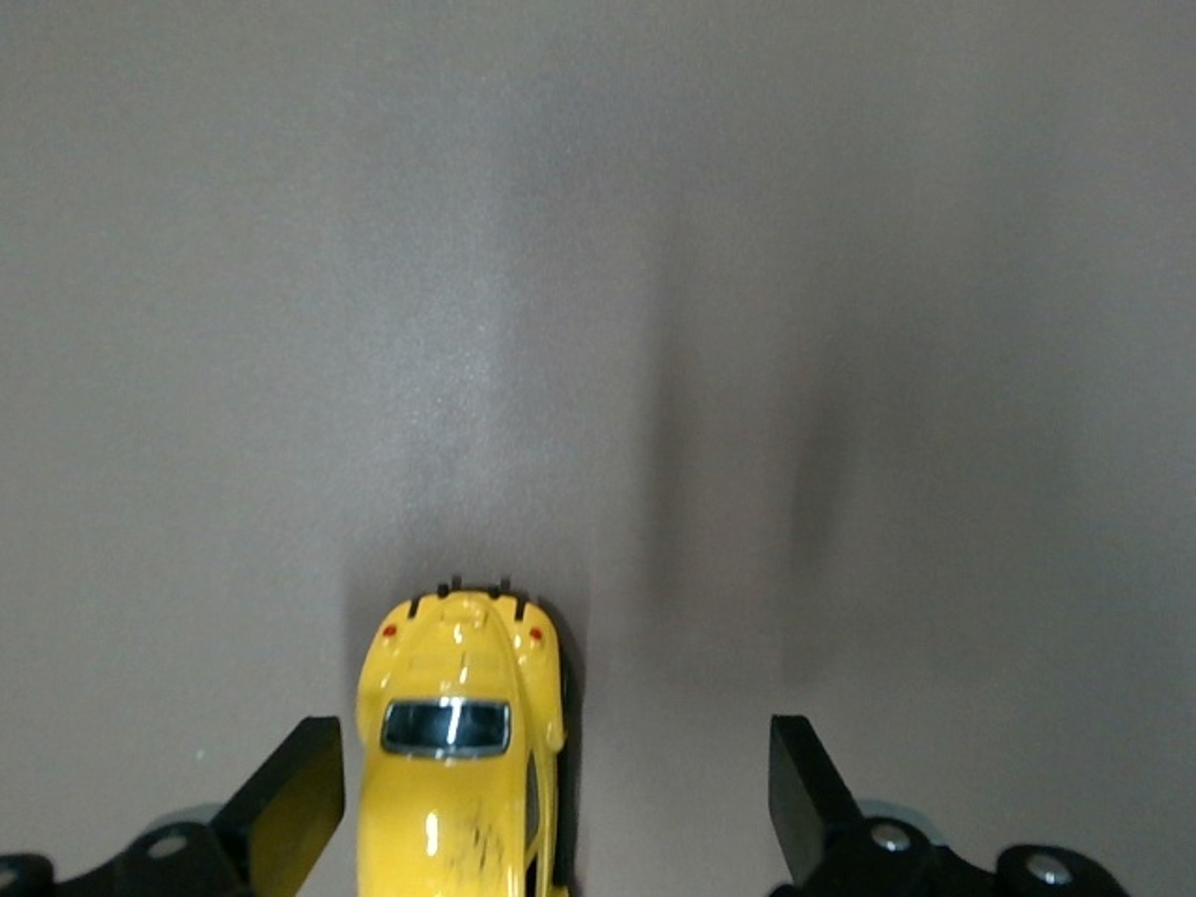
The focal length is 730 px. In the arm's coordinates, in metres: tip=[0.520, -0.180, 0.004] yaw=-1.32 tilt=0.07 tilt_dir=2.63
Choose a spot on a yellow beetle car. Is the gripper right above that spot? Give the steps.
Yellow beetle car: at (462, 746)
Spot straight below the gripper: (558, 730)
Error right in the image ≈ -0.017 m
Error up in the image ≈ 0.007 m (as if seen from straight overhead; perspective puts the point's pixel below the landing spot)
Image right, in the arm's axes = (cos(yaw), sin(yaw)) = (cos(-1.32), sin(-1.32)) = (0.248, -0.969)
Image up, in the arm's axes = (-sin(yaw), cos(yaw)) = (0.969, 0.248)
Move = error right × image right + error up × image up = -0.017 × (0.248, -0.969) + 0.007 × (0.969, 0.248) = (0.003, 0.018) m
Target = tip + move = (0.520, -0.180) + (0.003, 0.018) = (0.523, -0.162) m
Distance to move = √(0.003² + 0.018²) = 0.018 m
Lined up (within 0.02 m)? 0.018 < 0.02, so yes
